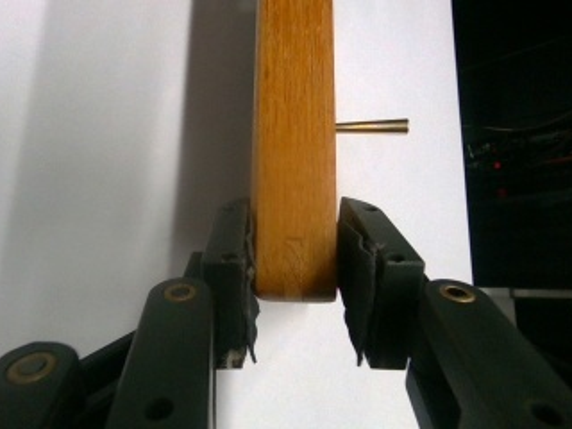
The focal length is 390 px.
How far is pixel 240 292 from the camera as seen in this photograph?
72 millimetres

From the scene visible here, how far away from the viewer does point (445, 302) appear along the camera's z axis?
0.07m

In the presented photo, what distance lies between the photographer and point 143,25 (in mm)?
156

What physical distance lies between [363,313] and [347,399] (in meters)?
0.18

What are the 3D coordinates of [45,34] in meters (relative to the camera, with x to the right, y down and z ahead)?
(-0.082, -0.061, 0.125)

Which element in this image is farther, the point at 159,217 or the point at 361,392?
the point at 361,392

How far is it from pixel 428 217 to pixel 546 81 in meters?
1.26

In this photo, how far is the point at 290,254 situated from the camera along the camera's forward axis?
85mm

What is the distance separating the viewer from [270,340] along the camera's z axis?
19.1cm

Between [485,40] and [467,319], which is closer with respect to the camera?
[467,319]

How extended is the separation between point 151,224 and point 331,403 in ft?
0.49

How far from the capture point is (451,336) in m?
0.06

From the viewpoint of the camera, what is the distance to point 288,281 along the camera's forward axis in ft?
0.28

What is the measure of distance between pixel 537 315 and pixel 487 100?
2.717 feet

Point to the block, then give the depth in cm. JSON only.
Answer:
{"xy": [294, 134], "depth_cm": 8.6}

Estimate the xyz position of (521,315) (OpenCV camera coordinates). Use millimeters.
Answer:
(909, 393, 1574)

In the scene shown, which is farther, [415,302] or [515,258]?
[515,258]

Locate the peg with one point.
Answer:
(372, 127)

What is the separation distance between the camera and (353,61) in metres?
0.29
